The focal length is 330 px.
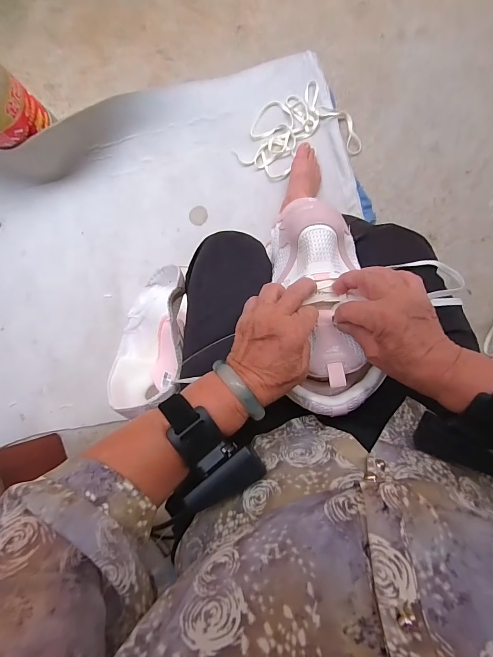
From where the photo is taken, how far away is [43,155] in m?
0.816

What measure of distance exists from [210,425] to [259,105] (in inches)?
32.31

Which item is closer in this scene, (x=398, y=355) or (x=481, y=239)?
(x=398, y=355)

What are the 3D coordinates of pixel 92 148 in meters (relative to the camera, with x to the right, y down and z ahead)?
(-0.392, -0.456, 0.844)

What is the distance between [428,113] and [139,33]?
76.6cm

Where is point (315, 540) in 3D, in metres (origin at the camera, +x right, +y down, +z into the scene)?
(0.039, 0.121, 0.190)

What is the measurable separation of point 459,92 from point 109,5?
3.018 feet

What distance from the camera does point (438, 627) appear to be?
0.515ft

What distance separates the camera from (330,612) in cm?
16.4

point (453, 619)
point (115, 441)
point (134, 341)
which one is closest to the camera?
point (453, 619)

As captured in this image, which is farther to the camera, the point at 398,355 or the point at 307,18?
the point at 307,18

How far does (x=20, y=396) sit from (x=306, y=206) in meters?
0.846

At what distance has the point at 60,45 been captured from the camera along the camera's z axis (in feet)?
2.954

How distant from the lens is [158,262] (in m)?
0.821

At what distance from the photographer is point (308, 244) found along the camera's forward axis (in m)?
0.363

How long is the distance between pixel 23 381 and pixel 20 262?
30.5cm

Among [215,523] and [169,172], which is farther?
[169,172]

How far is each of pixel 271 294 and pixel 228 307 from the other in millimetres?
70

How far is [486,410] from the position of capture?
0.852 ft

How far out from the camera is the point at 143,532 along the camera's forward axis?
244mm

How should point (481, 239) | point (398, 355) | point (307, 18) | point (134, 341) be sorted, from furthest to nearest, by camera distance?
point (307, 18), point (481, 239), point (134, 341), point (398, 355)

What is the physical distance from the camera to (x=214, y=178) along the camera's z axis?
822mm

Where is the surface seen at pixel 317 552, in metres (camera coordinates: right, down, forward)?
(0.039, 0.124, 0.185)
